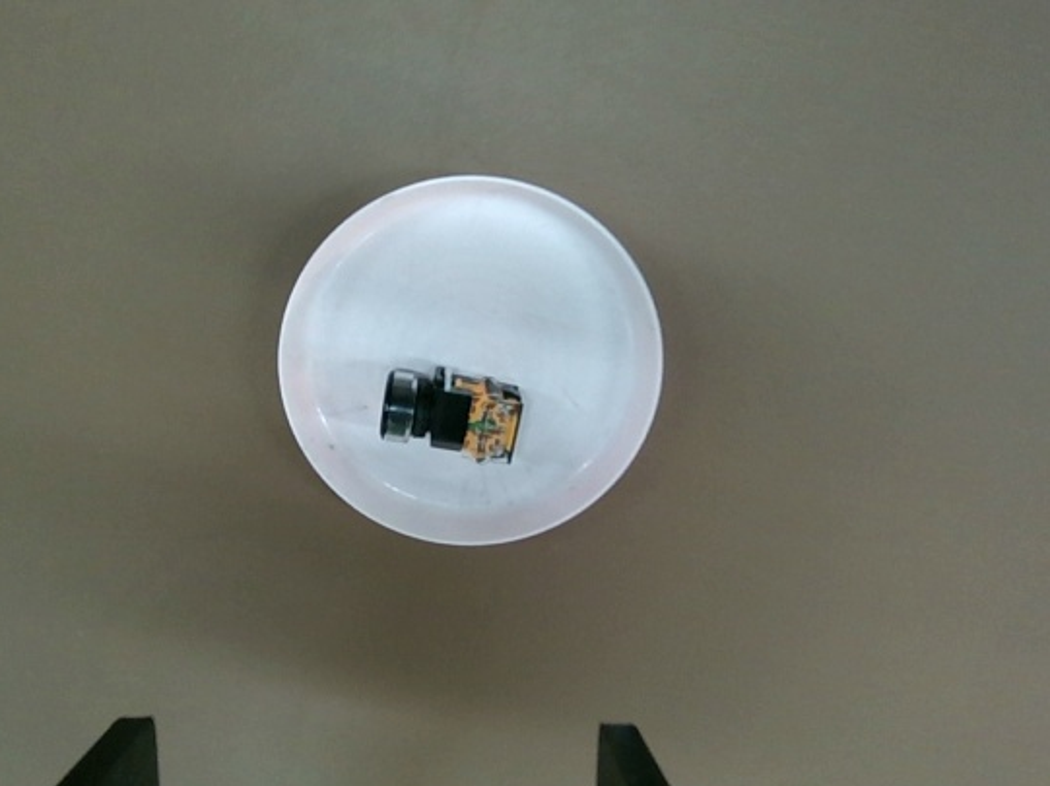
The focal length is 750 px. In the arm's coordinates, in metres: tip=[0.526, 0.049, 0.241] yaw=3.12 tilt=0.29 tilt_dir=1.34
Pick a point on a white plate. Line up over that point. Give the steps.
White plate: pixel (478, 276)
Spot straight below the gripper: (434, 419)
Offset right in the image ≈ 0.021 m
Offset up in the image ≈ 0.063 m
Image right, in the arm's axes = (cos(yaw), sin(yaw)) = (cos(3.12), sin(3.12)) = (-1.000, 0.022)
Image up, in the arm's axes = (-sin(yaw), cos(yaw)) = (-0.022, -1.000)
Move = offset right · image right + offset up · image up = 0.021 · (-1.000, 0.022) + 0.063 · (-0.022, -1.000) = (-0.022, -0.063) m
New position = tip + move = (0.526, 0.049) + (-0.022, -0.063) = (0.504, -0.014) m
Length of the move = √((-0.022)² + (-0.063)²) = 0.067 m
Already lined up (within 0.02 m)? 0.067 ≥ 0.02, so no
